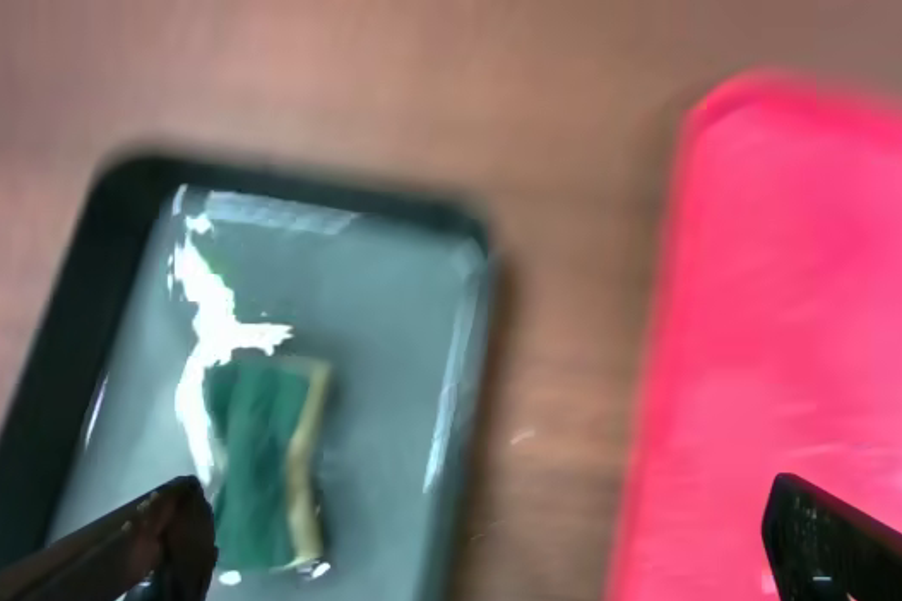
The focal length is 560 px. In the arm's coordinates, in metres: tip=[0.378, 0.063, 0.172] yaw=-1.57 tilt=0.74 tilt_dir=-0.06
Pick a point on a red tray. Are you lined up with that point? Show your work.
Red tray: at (839, 370)
Spot straight below the gripper: (461, 482)
Gap right in the picture: about 0.198 m
Gap up in the picture: about 0.058 m
Picture right, in the arm's axes = (cos(yaw), sin(yaw)) = (cos(-1.57), sin(-1.57)) = (0.001, -1.000)
Picture up, in the arm's axes = (-sin(yaw), cos(yaw)) = (1.000, 0.001)
Move = gap right * picture right + gap up * picture up = 0.198 * (0.001, -1.000) + 0.058 * (1.000, 0.001) = (0.058, -0.198) m
Target = tip + move = (0.378, 0.063) + (0.058, -0.198) = (0.436, -0.135) m
Length of the move = sqrt(0.058^2 + (-0.198)^2) = 0.206 m
Lined up (within 0.02 m)? 0.206 >= 0.02, so no
